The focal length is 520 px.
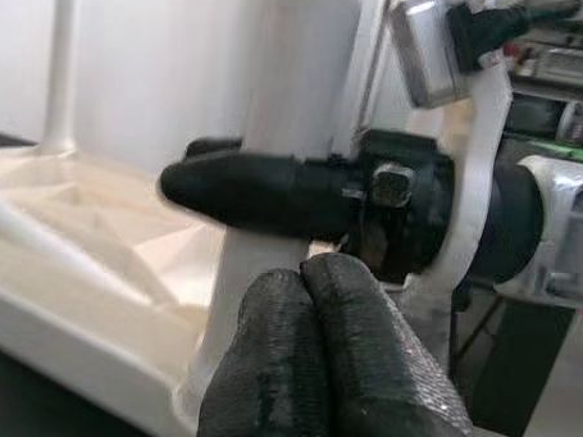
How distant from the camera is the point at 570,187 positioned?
0.204 m

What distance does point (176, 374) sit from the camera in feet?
0.829

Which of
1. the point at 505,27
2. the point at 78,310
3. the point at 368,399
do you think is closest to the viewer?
the point at 368,399

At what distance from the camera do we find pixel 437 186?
0.195 meters

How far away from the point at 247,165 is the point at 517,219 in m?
0.106

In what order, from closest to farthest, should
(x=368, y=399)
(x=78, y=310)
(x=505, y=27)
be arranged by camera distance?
(x=368, y=399), (x=505, y=27), (x=78, y=310)

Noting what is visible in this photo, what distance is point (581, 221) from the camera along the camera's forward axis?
8.16 inches

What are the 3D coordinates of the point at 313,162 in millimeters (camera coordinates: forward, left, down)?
(196, -8, -21)

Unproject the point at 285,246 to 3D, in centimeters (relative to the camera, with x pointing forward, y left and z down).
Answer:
(20.1, 0.3, 1.1)

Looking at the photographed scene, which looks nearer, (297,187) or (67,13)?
(297,187)

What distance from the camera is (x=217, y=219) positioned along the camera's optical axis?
19.9cm

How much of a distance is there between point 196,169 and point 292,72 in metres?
0.050

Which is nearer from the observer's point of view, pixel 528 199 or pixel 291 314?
pixel 291 314

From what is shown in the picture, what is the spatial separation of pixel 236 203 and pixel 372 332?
130 mm

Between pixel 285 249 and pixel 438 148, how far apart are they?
71mm

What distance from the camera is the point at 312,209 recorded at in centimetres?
19.0

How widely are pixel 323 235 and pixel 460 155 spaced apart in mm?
60

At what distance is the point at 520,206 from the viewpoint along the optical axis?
20.5 centimetres

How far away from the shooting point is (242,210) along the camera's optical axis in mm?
192

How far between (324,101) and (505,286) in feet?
0.349

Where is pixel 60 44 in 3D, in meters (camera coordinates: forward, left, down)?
(0.658, 0.295, -0.223)

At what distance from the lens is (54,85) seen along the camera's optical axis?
0.671m

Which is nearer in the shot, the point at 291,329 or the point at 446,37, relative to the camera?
the point at 291,329
